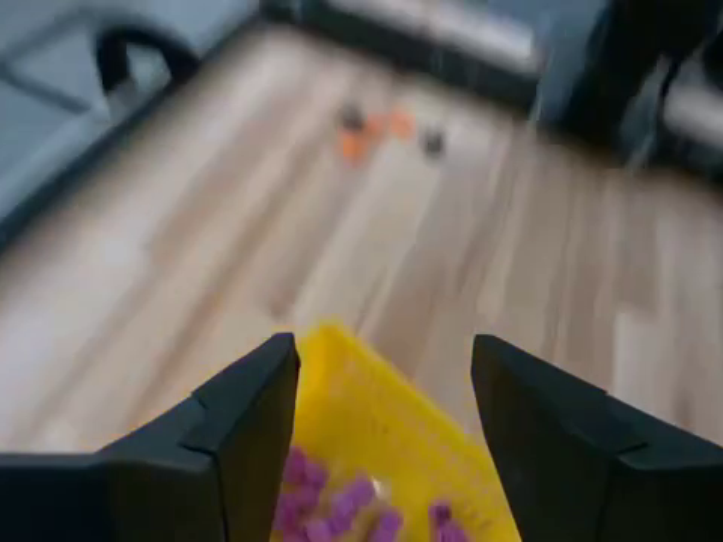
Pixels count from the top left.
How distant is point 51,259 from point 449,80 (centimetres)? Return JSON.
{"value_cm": 41}
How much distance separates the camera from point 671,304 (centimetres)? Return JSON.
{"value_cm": 40}
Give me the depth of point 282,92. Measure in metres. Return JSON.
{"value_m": 0.47}
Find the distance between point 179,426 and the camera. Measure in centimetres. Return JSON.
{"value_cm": 6}
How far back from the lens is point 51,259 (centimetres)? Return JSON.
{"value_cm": 32}
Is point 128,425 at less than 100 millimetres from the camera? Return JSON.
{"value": false}
